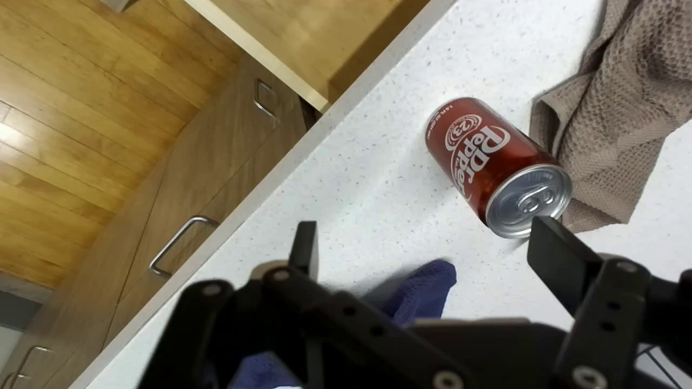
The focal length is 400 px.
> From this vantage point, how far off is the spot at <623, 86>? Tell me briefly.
The depth is 30.1 centimetres.
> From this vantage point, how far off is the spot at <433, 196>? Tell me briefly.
The depth is 35.2 centimetres.
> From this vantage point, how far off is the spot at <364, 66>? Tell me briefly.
The depth is 42.2 centimetres.
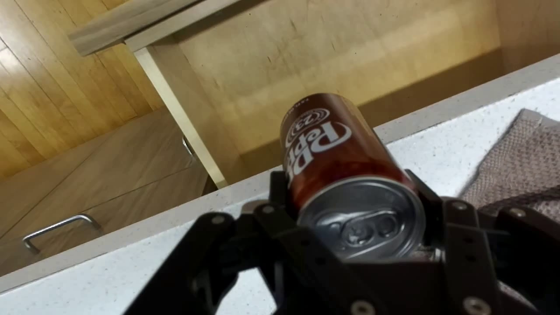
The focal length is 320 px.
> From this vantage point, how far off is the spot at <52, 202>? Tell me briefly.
The depth is 59.9 centimetres.
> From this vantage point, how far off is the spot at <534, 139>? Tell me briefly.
The depth is 24.4 centimetres.
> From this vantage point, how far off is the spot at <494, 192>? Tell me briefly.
The depth is 26.7 centimetres.
